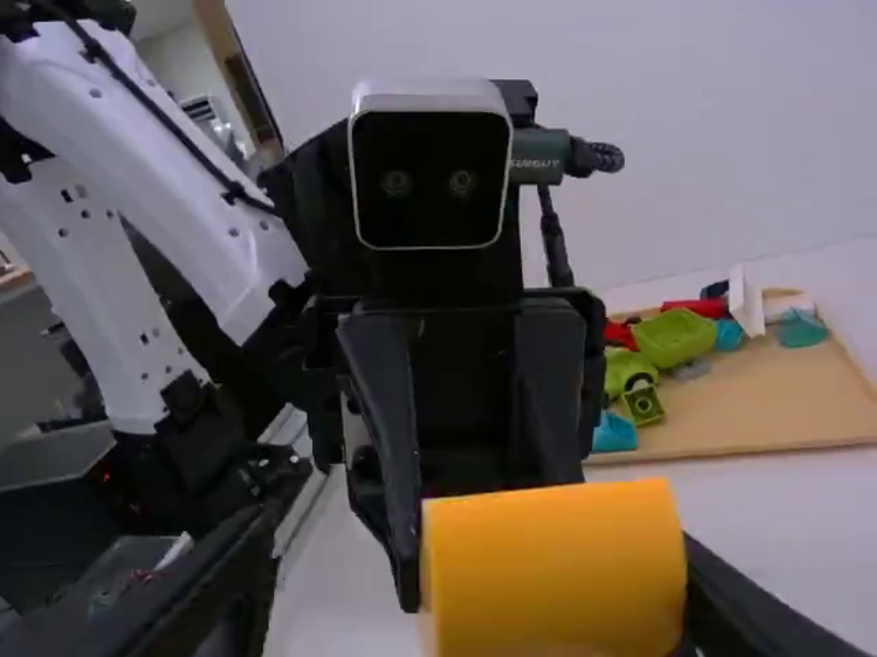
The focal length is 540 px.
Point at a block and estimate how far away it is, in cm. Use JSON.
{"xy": [555, 568], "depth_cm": 6.8}
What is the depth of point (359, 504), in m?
0.16
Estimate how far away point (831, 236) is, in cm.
70.0
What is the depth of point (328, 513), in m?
0.55
